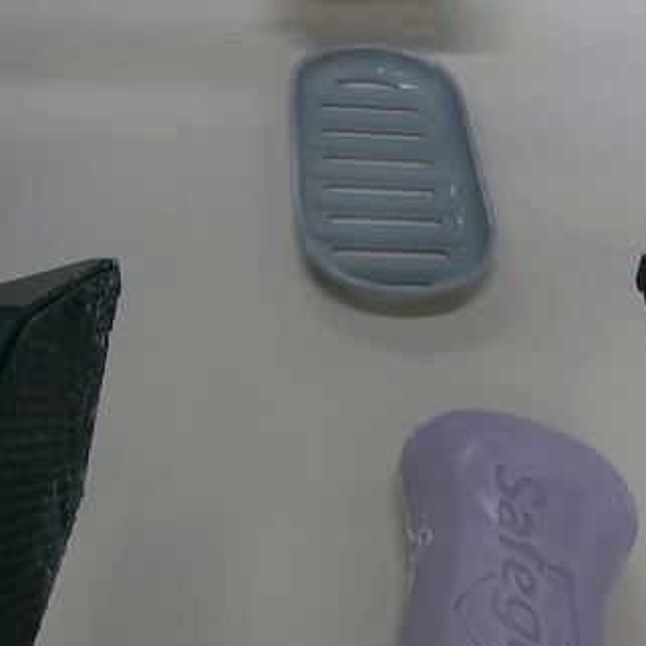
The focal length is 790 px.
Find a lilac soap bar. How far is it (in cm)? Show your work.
Pixel: (522, 520)
Endpoints: (411, 556), (615, 577)
Apparent size = sqrt((615 - 411)^2 + (577 - 556)^2) = 205 px
Physical size ≈ 3.8 cm
Distance = focal length * physical size / apparent size = 790 * 3.8 / 205 = 14.6 cm
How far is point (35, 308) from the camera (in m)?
0.076
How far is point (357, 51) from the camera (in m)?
0.264
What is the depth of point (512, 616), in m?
0.134
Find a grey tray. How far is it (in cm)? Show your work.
Pixel: (389, 184)
Endpoints: (294, 186), (478, 160)
Apparent size = sqrt((478 - 294)^2 + (186 - 160)^2) = 186 px
Physical size ≈ 5.7 cm
Distance = focal length * physical size / apparent size = 790 * 5.7 / 186 = 24.2 cm
